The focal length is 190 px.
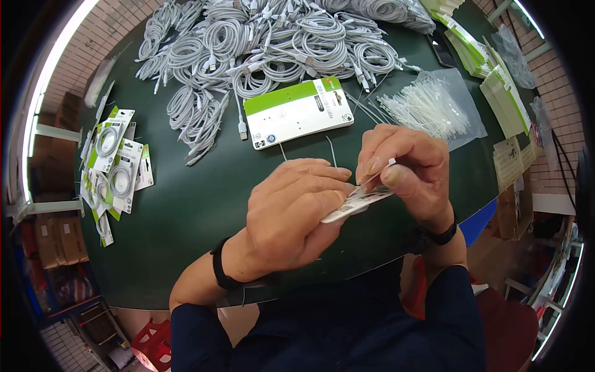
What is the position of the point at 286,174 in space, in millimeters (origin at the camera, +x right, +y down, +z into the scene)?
(-9, -18, 167)

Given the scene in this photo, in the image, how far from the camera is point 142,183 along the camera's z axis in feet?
1.150

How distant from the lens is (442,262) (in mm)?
240

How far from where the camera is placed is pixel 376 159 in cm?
13.5

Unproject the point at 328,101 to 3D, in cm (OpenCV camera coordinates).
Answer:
(5.6, -16.4, 30.8)

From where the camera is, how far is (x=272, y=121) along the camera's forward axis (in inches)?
12.43

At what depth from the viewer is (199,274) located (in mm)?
244

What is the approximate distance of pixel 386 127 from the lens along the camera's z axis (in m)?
0.146

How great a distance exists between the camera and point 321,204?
0.130 metres

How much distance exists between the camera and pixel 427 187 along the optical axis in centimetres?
14.3

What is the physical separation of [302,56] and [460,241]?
1.385 ft

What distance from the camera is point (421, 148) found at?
0.125 metres

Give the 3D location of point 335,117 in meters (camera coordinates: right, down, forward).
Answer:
(0.067, -0.133, 0.307)
